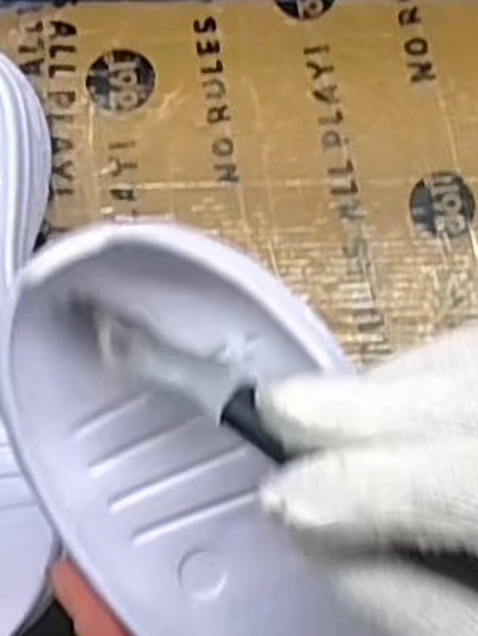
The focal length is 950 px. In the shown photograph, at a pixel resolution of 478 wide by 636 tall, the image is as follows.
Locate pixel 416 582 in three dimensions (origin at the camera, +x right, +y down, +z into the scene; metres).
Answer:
(0.041, 0.061, 0.225)

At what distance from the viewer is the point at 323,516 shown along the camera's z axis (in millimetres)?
218

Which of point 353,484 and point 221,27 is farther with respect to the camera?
point 221,27

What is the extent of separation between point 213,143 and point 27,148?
8.7 centimetres

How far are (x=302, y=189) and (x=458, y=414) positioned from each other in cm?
25.0

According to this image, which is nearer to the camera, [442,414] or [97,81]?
[442,414]

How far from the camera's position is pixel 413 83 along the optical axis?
1.519ft

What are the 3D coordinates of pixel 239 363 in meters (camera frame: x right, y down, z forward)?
(0.000, 0.013, 0.276)

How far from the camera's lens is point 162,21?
477 mm

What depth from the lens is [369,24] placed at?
470 millimetres

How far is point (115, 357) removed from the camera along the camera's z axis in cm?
25.7

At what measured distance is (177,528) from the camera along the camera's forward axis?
29.7cm

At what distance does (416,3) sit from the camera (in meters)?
0.47

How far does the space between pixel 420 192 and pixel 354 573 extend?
261 mm

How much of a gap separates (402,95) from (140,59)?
132 mm

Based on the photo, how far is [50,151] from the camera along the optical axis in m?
0.46

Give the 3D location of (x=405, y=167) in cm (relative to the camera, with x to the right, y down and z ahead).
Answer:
(8.1, -7.3, 45.4)

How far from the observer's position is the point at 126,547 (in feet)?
0.95

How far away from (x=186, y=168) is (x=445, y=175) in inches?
4.95

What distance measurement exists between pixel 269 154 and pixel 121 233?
0.22 meters

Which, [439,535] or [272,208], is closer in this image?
[439,535]
